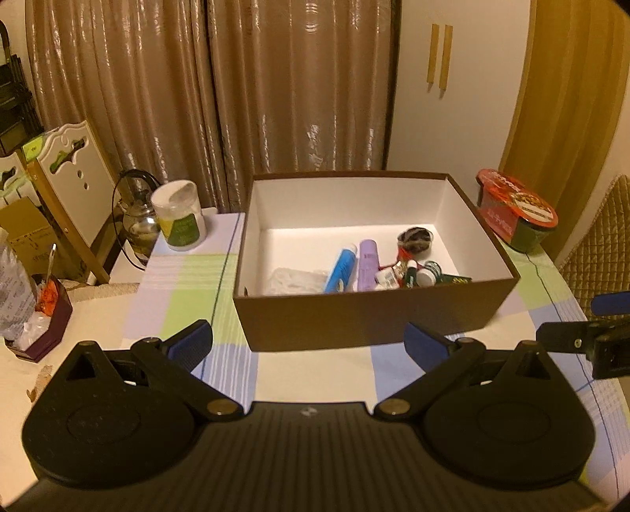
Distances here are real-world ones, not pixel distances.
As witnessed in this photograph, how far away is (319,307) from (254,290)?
151mm

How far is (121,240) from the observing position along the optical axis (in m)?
1.02

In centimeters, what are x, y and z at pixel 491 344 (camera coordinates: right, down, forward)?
(26.5, 13.5, 35.5)

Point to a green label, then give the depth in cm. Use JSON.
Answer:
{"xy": [184, 231], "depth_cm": 46.3}

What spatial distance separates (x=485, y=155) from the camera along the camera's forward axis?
633 mm

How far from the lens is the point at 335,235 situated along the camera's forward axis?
520mm

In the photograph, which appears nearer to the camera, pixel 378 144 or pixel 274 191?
pixel 274 191

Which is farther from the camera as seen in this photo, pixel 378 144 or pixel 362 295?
pixel 378 144

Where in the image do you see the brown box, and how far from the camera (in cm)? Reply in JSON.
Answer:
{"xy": [370, 319], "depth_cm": 31.9}

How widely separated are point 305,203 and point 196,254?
8.21 inches

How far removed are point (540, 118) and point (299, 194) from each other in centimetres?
59.5

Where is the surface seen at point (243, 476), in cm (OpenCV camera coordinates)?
(-1.2, 4.0, 3.9)

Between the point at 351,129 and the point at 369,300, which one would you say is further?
the point at 351,129

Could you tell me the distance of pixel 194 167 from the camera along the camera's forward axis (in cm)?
138.8

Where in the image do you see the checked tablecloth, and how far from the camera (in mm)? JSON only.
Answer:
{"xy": [185, 292], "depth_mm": 427}

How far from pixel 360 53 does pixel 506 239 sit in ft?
3.35

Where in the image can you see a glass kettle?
(138,225)

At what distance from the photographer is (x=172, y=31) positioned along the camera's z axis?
2.933 feet

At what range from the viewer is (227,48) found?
100.1 cm

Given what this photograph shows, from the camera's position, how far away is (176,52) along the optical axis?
0.97m

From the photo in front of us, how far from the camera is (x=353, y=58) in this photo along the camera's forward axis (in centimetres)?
107.7
